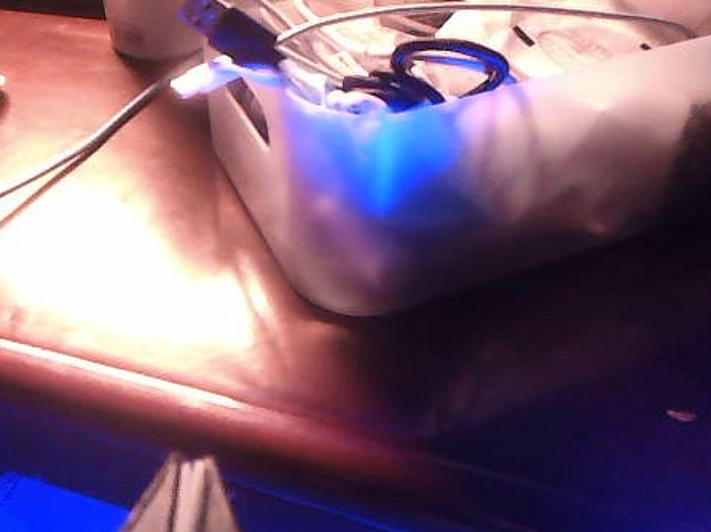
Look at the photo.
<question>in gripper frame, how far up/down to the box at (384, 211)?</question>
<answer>Down by 1.6in.</answer>
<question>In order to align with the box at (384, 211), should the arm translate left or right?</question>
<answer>Right.</answer>
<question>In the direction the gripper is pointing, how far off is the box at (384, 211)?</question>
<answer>5.2in.</answer>
